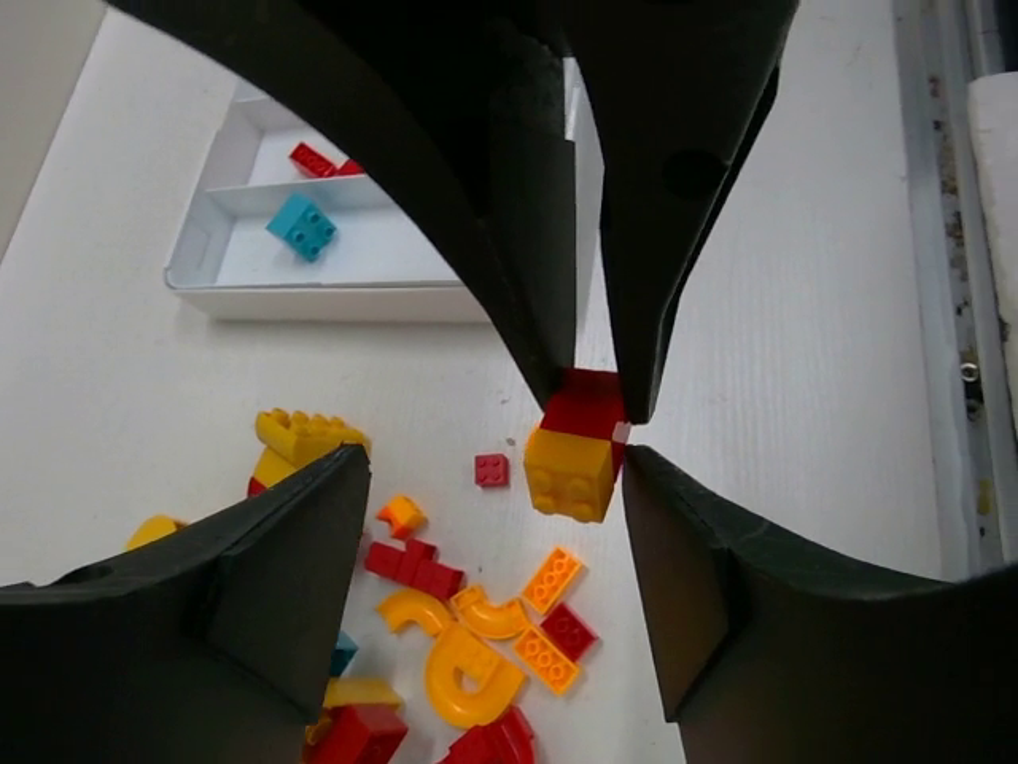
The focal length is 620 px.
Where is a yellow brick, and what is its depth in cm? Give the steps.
Position in the image: (570, 476)
Edge pixels: (525, 468), (613, 484)
Size in the image = √((613 - 525)² + (484 - 468)²) = 89 px
Actual size ≈ 1.8 cm
Distance = focal length · actual size / size in the image = 620 · 1.8 / 89 = 12.5 cm
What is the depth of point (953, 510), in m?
0.278
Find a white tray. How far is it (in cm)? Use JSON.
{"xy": [231, 269], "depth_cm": 44.7}
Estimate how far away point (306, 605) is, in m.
0.109
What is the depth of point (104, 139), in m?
0.552
